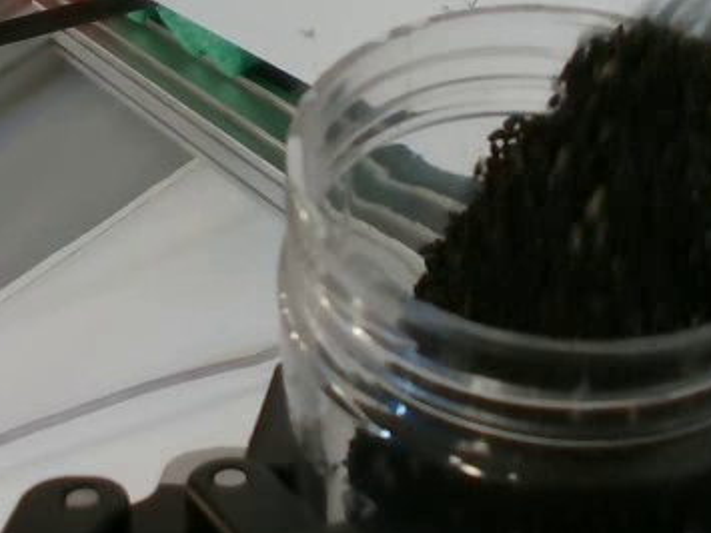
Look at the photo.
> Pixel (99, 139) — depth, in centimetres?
It's about 104.3 centimetres away.
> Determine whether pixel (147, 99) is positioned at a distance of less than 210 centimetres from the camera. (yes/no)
yes
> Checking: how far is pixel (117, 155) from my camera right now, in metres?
It's about 1.019 metres away.
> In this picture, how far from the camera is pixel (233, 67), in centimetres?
The camera is 89.5 centimetres from pixel (233, 67).
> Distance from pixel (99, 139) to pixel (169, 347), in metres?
Straight line: 0.282 metres.
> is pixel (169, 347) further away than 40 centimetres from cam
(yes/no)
yes
